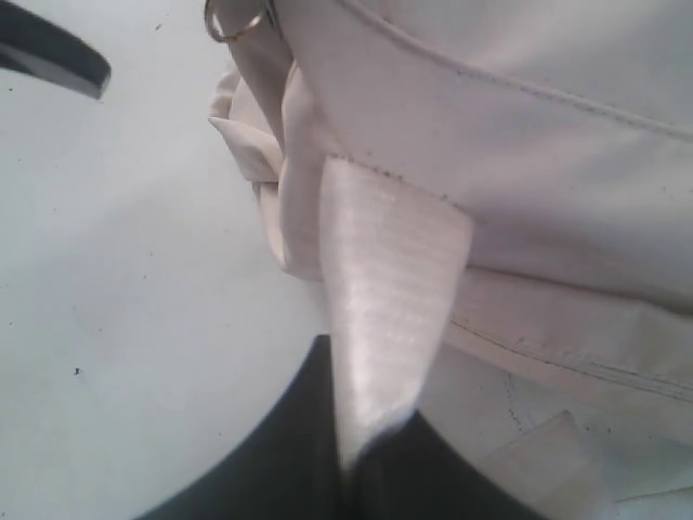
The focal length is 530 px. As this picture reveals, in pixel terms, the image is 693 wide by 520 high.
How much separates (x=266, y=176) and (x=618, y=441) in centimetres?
21.0

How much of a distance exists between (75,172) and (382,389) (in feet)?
0.93

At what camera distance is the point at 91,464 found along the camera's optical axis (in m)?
0.27

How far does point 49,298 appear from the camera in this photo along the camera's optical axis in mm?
293

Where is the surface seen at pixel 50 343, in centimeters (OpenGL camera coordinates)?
(-15.7, -5.6, -28.6)

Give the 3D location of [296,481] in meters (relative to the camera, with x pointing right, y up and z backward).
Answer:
(-0.006, -0.030, -0.066)

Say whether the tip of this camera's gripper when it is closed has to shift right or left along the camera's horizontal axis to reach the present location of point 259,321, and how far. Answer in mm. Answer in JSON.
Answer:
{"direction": "left", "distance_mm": 45}

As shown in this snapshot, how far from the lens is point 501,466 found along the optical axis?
244mm

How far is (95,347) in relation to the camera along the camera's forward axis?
0.28 meters

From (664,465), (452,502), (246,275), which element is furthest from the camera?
(246,275)

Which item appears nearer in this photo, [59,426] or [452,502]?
[452,502]

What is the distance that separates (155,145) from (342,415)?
10.45 inches

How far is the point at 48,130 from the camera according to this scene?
0.32 m

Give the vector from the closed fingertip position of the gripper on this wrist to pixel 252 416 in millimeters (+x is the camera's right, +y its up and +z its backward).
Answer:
(-46, -57, -148)

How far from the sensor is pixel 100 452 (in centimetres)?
26.9

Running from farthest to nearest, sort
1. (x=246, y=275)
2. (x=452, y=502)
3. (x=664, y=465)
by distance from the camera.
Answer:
(x=246, y=275) > (x=664, y=465) > (x=452, y=502)

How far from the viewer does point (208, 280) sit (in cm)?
28.8

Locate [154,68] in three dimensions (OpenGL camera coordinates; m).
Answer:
(-0.116, 0.103, -0.327)

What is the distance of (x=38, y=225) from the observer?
1.001ft

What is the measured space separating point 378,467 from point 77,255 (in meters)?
0.28

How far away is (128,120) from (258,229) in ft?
0.35

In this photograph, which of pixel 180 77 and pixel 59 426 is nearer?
pixel 59 426

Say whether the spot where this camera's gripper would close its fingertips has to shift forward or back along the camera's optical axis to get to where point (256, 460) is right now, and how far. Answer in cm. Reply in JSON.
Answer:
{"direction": "back", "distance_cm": 5.0}

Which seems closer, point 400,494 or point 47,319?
point 400,494

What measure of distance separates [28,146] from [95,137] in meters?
0.04

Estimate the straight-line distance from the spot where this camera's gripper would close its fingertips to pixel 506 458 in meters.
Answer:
0.16

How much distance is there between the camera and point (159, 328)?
0.28m
